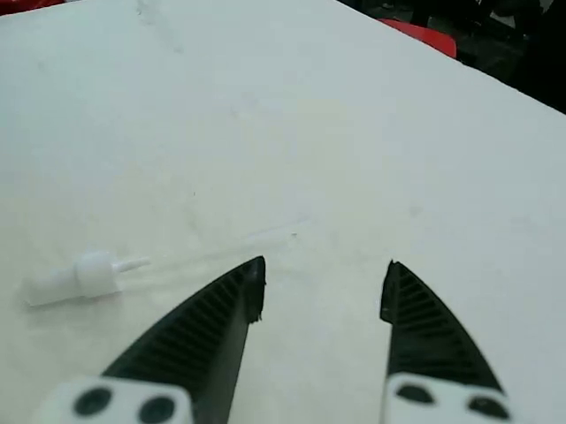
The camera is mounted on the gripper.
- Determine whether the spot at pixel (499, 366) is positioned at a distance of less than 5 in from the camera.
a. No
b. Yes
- a.
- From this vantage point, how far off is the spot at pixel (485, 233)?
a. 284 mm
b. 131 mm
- a.
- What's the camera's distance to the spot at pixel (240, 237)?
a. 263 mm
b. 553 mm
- a.
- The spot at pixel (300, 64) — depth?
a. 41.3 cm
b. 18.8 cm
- a.
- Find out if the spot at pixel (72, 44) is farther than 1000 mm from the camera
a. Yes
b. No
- b.
